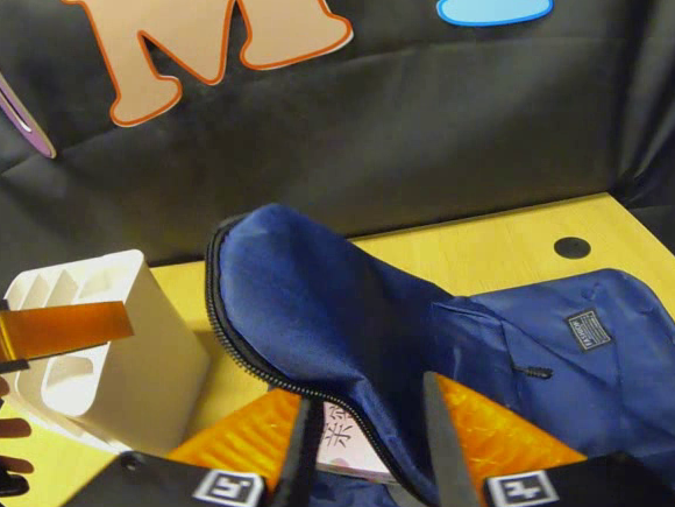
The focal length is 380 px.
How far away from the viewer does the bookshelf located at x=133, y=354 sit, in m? 0.305 metres
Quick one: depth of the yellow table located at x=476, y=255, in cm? 47.7 centimetres
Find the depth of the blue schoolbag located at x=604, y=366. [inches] 9.8 inches
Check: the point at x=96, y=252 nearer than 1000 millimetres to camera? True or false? true
